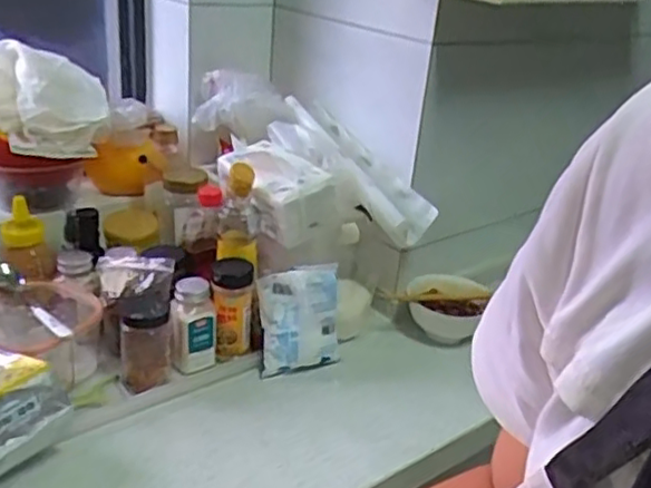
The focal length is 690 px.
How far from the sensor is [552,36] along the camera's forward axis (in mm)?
1103

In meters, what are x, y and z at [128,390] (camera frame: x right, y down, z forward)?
(-0.239, 0.178, 0.844)

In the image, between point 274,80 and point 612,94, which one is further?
point 612,94

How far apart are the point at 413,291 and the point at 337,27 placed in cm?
42.1

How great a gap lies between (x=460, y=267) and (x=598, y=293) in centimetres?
92.8

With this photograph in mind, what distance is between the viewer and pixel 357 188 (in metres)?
0.960

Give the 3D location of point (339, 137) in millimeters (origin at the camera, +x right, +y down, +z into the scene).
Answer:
(22, -165, 1078)

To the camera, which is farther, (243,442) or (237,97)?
(237,97)

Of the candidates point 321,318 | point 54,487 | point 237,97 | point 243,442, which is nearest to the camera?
point 54,487

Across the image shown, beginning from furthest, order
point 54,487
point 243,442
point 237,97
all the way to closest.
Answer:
1. point 237,97
2. point 243,442
3. point 54,487

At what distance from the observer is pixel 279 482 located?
736 mm

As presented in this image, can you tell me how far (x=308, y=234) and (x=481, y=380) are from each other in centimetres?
57.0

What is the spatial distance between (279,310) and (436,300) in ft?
0.826

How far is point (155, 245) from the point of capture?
3.256 ft

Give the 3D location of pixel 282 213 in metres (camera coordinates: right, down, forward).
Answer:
(-0.054, -0.039, 0.874)

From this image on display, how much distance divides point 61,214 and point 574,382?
92.6 cm

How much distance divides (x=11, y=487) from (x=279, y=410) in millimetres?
303

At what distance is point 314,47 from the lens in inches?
41.79

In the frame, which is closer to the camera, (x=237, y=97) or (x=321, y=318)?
(x=321, y=318)

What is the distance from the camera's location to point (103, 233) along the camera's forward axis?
0.984 meters

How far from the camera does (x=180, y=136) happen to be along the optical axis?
1066 millimetres

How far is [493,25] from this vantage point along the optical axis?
98.2 centimetres

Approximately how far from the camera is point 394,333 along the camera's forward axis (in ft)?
3.342
